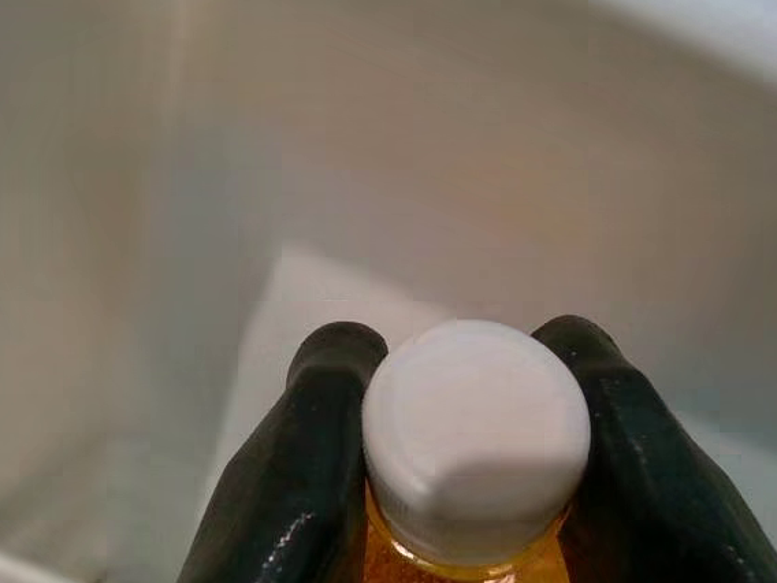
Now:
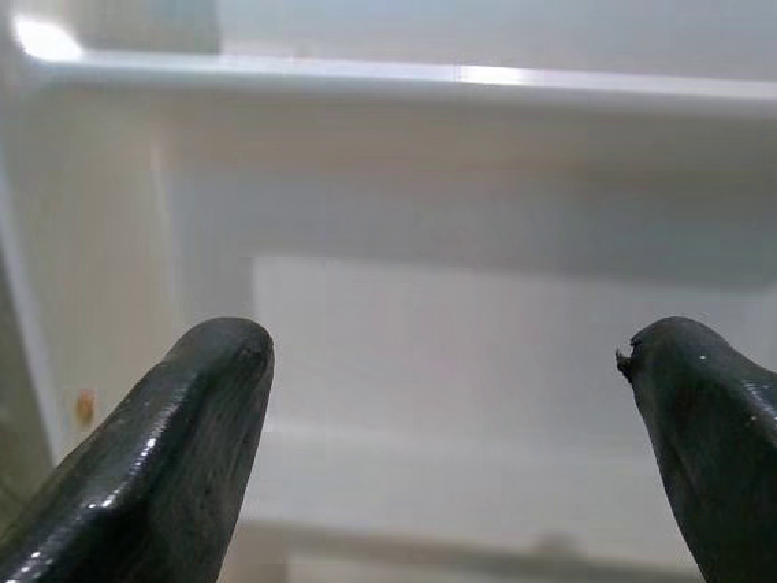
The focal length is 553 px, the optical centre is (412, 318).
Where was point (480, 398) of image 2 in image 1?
out of view
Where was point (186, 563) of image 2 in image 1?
on the gripper
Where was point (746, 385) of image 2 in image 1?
on the gripper
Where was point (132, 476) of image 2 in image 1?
on the gripper
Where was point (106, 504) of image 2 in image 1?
on the gripper
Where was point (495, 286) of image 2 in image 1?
out of view
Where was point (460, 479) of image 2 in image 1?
out of view
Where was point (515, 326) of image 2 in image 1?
out of view
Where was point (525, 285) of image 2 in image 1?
out of view
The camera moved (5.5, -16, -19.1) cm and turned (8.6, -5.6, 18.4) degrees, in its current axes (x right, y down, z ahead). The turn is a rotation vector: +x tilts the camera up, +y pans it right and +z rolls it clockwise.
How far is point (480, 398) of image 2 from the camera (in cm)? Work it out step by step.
Same point in image 1: out of view, so can't triangulate
Depth ≈ 29.1 cm
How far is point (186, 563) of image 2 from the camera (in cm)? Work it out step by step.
Same point in image 1: it moves with the camera, so can't triangulate
Depth ≈ 6.7 cm
